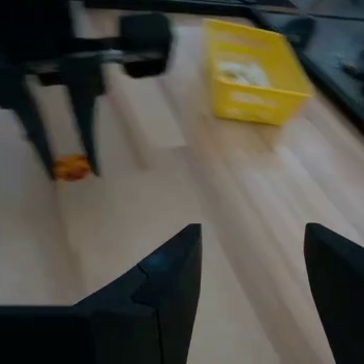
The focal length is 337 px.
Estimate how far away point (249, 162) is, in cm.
36.3
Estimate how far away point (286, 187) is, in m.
0.351
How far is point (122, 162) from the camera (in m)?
0.314
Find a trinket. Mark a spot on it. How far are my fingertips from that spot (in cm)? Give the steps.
Where the fingertips would meet: at (252, 236), depth ≈ 10.9 cm
Trinket: at (72, 168), depth ≈ 22.9 cm
Forward = object depth − fingertip depth = 22.9 − 10.9 = 12.0 cm
Right of the fingertips ≈ -11.1 cm
Down from the fingertips ≈ -2.5 cm
Total distance = √(forward² + right² + down²) = √(12.0² + (-11.1)² + (-2.5)²) = 16.5 cm
